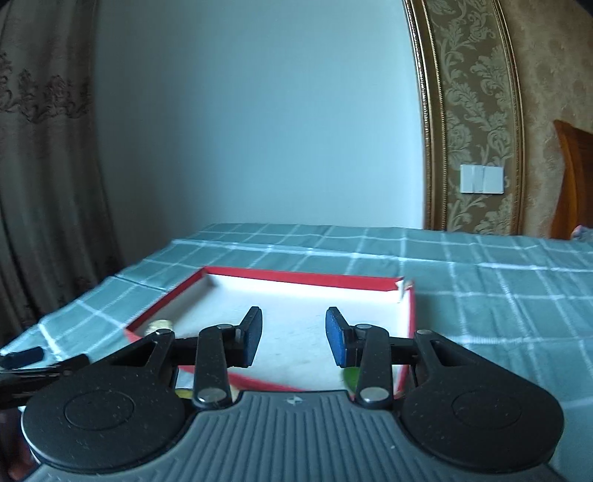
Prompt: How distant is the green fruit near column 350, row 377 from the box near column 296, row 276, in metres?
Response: Straight line: 0.186 metres.

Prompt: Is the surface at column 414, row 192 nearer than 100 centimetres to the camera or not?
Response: Yes.

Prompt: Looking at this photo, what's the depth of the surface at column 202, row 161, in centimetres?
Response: Somewhere near 90.9 centimetres.

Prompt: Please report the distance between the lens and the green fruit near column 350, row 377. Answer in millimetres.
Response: I'd say 238 millimetres.

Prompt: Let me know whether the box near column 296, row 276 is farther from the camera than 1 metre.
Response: No.

